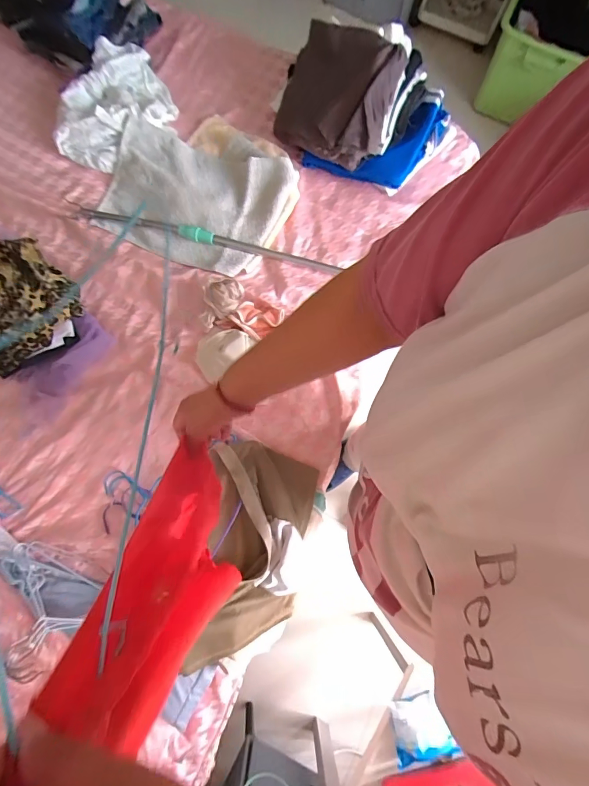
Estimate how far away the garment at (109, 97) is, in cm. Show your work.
Opposite edges: (146, 51), (72, 161)
Physical span ≈ 35.6 cm
Span in the image = √((146 - 72)² + (161 - 51)²) = 133 px
Focal length ≈ 370 px
Depth = focal length · physical span / span in the image = 370 · 35.6 / 133 = 99.0 cm
